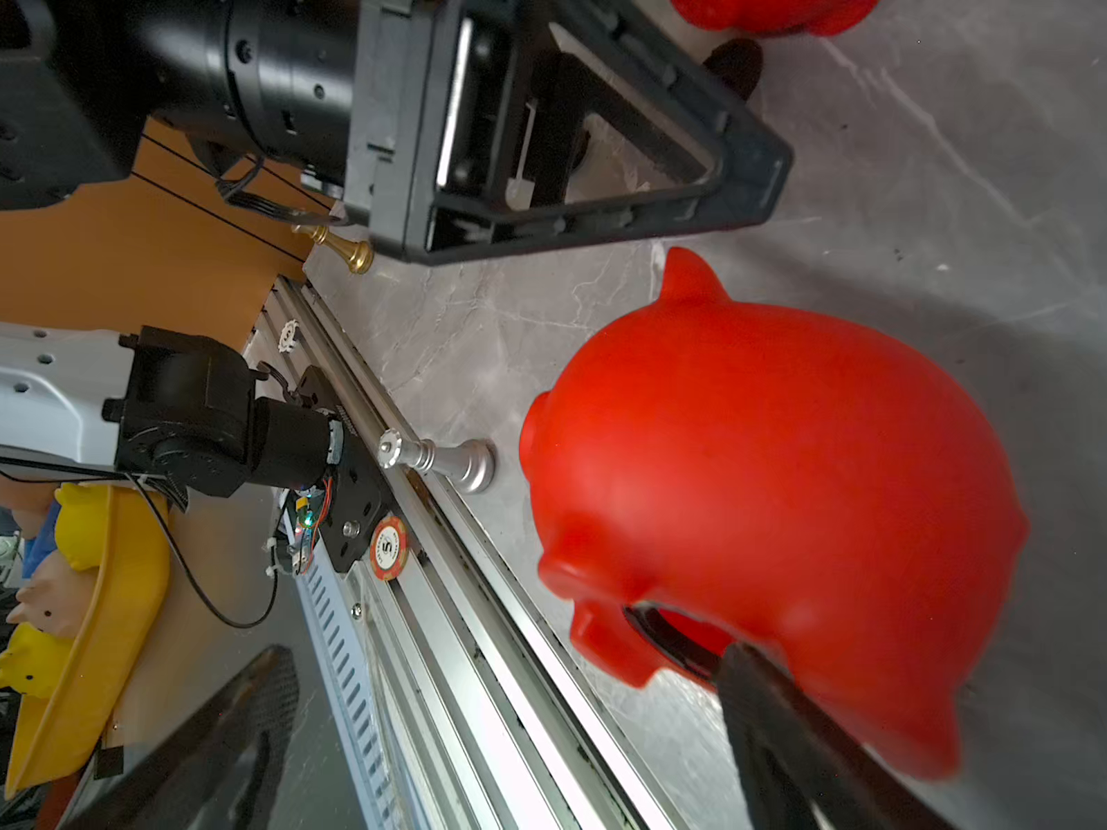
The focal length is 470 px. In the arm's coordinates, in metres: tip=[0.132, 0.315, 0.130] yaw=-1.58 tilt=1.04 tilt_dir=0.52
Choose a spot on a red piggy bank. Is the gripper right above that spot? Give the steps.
Red piggy bank: at (769, 476)
Spot straight below the gripper: (596, 658)
Gap right in the image ≈ 0.048 m
Gap up in the image ≈ 0.035 m
Image right, in the arm's axes = (cos(yaw), sin(yaw)) = (cos(-1.58), sin(-1.58)) = (-0.009, -1.000)
Image up, in the arm's axes = (-sin(yaw), cos(yaw)) = (1.000, -0.009)
Move = gap right × image right + gap up × image up = 0.048 × (-0.009, -1.000) + 0.035 × (1.000, -0.009) = (0.035, -0.048) m
Target = tip + move = (0.132, 0.315) + (0.035, -0.048) = (0.167, 0.267) m
Distance to move = √(0.035² + (-0.048)²) = 0.059 m
Lined up (within 0.02 m)? 0.059 ≥ 0.02, so no
